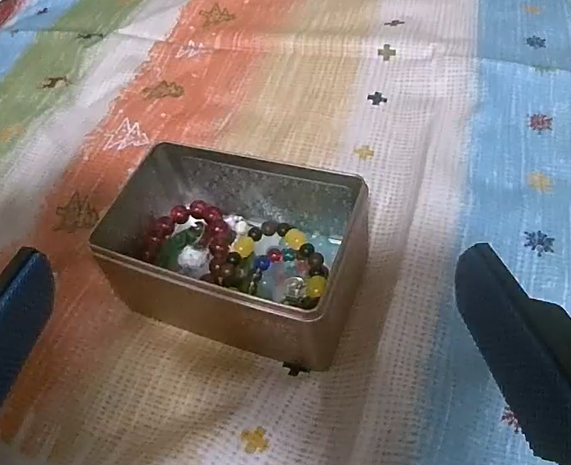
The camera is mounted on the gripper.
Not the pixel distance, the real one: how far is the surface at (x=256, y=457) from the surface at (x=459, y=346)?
13.0 centimetres.
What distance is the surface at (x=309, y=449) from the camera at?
25.8 centimetres.
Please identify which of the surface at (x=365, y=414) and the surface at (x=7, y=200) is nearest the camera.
The surface at (x=365, y=414).
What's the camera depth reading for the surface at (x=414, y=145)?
38.8 centimetres.
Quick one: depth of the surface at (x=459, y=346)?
28.9 centimetres.
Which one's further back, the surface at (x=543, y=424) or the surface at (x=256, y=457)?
The surface at (x=256, y=457).
